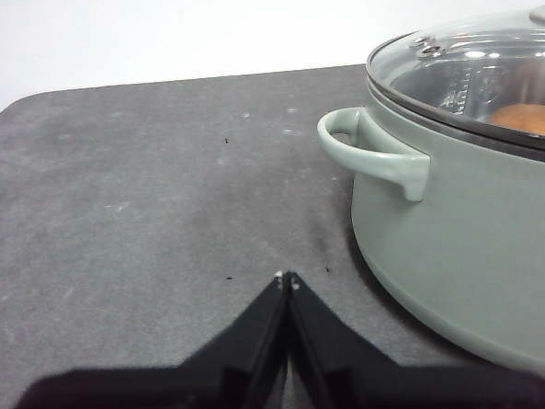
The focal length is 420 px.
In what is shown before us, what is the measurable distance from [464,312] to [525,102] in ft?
0.64

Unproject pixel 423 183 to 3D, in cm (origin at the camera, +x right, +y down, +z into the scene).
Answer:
(7.1, -1.0, 19.6)

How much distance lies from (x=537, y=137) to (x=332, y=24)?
64.1 centimetres

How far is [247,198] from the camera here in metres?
0.40

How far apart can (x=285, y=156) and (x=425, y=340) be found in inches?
10.49

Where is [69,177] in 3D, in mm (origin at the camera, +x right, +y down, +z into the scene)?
(-221, -29, 466)

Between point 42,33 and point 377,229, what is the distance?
2.255 ft

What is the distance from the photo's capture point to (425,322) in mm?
235

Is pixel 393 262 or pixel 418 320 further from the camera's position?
pixel 418 320

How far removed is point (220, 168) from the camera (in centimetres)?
45.7

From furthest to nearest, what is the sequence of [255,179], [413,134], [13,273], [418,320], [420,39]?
[255,179] > [13,273] > [420,39] > [418,320] > [413,134]

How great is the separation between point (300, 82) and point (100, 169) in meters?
0.35

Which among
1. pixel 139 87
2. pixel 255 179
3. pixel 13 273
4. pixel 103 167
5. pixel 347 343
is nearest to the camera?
pixel 347 343

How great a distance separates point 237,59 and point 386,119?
0.58m

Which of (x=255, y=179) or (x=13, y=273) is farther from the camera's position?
(x=255, y=179)

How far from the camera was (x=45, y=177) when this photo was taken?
0.47m

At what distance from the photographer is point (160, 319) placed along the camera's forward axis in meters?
0.28

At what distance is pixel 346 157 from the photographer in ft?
0.65

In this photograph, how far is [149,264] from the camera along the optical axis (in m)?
0.33

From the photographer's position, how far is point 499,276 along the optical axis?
18.5cm

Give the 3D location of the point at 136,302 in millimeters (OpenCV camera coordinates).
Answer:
(-96, 69, 299)

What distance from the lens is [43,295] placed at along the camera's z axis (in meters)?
0.31

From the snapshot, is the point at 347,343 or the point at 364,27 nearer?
the point at 347,343
